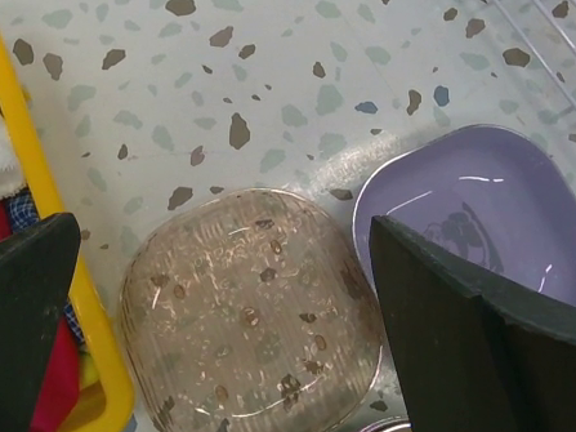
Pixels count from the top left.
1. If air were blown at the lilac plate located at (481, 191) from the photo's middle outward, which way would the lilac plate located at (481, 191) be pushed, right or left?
right
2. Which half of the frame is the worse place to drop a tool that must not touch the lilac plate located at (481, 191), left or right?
right
